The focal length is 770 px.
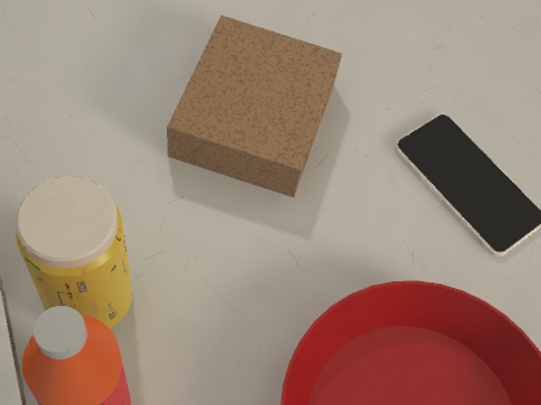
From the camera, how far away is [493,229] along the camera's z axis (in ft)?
2.465

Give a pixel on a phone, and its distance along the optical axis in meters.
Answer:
(469, 185), 0.774 meters

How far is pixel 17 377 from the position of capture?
24.97 inches

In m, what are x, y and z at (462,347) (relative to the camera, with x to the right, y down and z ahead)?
(0.174, 0.131, 0.692)

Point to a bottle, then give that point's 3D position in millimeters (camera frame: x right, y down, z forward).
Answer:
(77, 378), at (-123, 112, 496)

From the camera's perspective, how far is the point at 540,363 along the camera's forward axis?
0.650m

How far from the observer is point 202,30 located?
2.791ft

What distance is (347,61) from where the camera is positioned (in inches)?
33.44

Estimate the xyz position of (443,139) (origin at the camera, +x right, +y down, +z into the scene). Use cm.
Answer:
(18.1, -6.5, 79.9)

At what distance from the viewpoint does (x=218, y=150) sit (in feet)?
2.385

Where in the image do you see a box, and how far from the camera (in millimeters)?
[253,106], 742 millimeters

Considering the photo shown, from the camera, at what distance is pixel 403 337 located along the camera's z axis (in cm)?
69.1

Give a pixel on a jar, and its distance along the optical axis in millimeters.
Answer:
(76, 248), 544 millimeters

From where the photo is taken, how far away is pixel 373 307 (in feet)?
2.225
